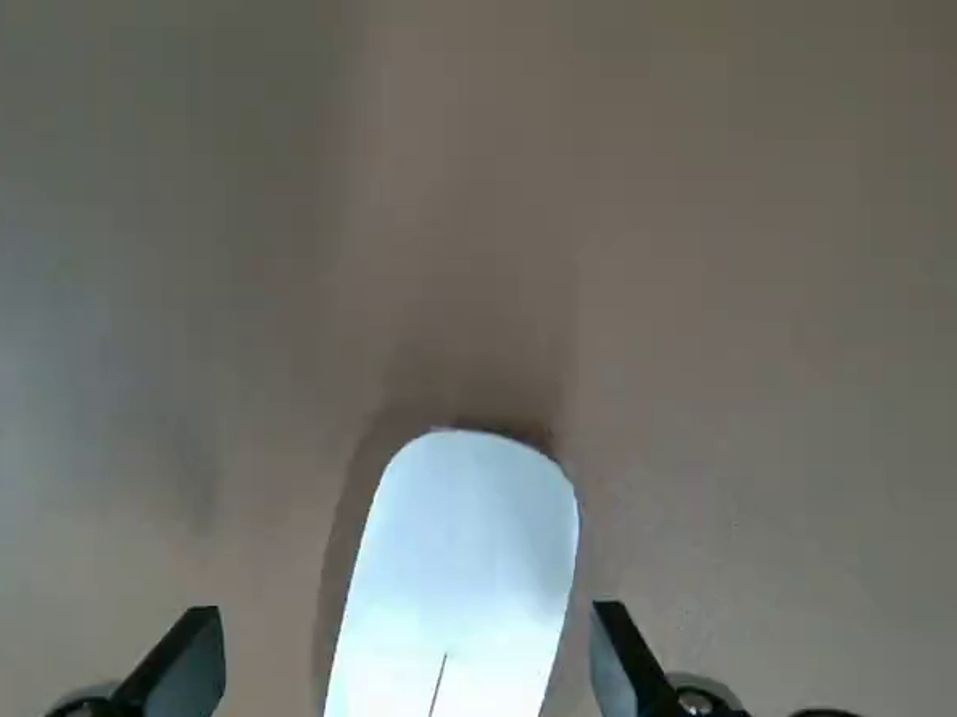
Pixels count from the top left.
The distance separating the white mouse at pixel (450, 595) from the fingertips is 0.011 m.
